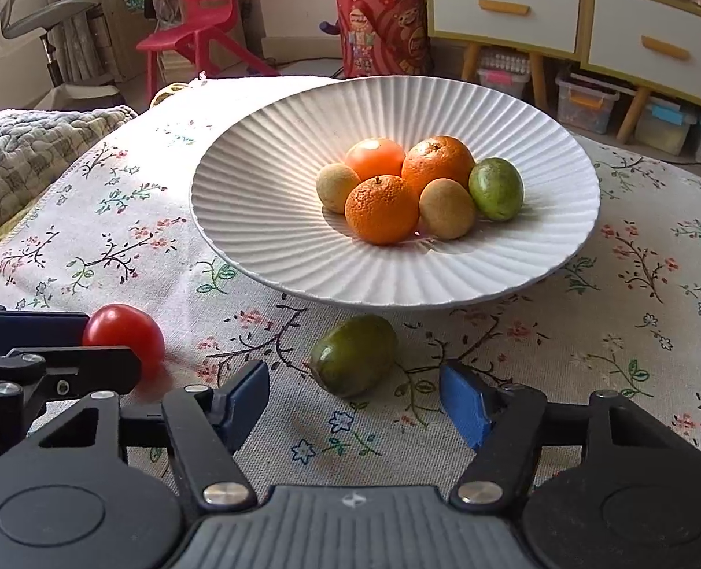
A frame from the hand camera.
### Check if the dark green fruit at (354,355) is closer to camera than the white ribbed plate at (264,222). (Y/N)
Y

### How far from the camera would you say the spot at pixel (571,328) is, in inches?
Around 6.8 inches

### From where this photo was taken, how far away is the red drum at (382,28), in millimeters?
Around 992 millimeters

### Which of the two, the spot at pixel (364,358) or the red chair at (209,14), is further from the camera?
The red chair at (209,14)

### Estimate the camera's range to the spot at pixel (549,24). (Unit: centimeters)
Around 77.6 centimeters

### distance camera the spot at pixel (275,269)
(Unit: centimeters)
Around 16.6 centimeters

